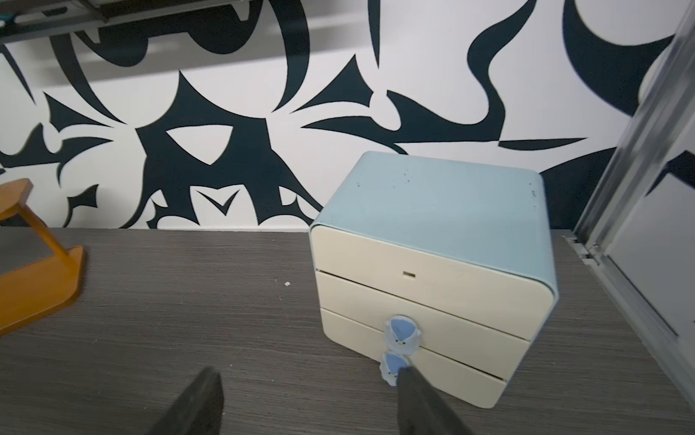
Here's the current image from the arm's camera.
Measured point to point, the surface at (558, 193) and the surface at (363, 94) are 32 centimetres apart.
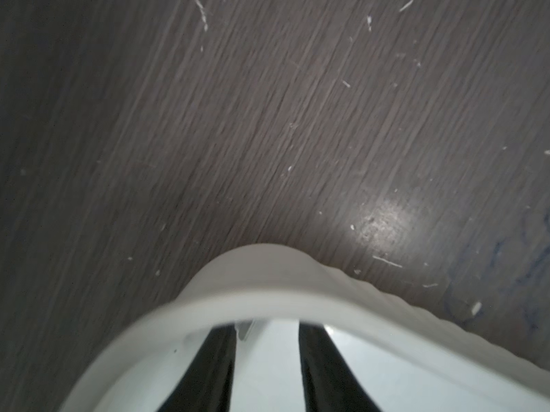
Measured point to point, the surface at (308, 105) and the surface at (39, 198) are 13 centimetres apart.
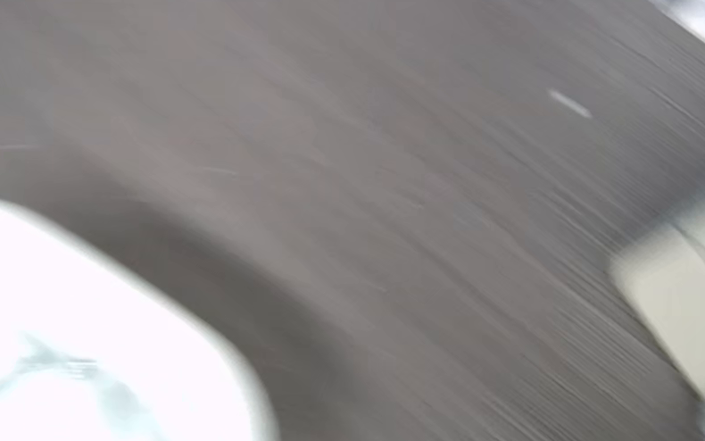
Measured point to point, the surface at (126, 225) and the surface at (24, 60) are 9 centimetres apart.
